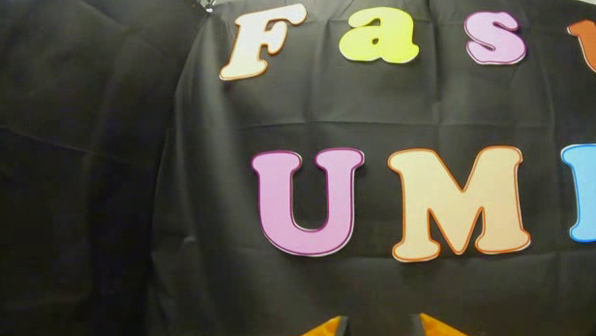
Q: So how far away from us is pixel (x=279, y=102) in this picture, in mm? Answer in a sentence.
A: Along the camera's viewing axis, pixel (x=279, y=102) is 836mm out.
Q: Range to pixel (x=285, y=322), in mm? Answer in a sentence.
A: Pixel (x=285, y=322) appears at a camera distance of 717mm.
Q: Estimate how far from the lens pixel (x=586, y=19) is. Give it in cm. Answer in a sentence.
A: The estimated depth of pixel (x=586, y=19) from the camera is 52cm.
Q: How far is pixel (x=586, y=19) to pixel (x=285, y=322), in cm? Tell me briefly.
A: Straight-line distance, pixel (x=586, y=19) to pixel (x=285, y=322): 138cm.
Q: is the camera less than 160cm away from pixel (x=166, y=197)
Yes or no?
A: Yes.
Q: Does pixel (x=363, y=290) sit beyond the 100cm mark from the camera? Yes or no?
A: No.
